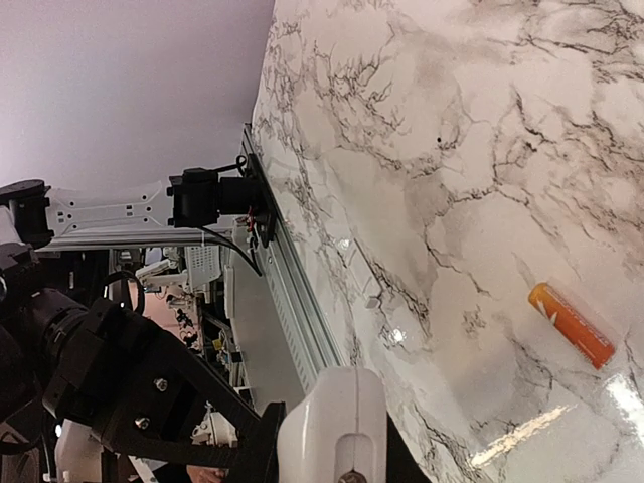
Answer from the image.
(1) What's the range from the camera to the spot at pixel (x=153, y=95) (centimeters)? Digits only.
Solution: 58.8
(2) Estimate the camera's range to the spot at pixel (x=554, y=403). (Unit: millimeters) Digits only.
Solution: 111
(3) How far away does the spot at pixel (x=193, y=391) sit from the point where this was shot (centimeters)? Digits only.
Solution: 15.7
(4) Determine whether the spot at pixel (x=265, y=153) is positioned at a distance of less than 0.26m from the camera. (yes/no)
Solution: No
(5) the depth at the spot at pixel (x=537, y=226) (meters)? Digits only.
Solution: 0.125
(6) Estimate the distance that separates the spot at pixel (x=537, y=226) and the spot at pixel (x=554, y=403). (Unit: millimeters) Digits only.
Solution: 76
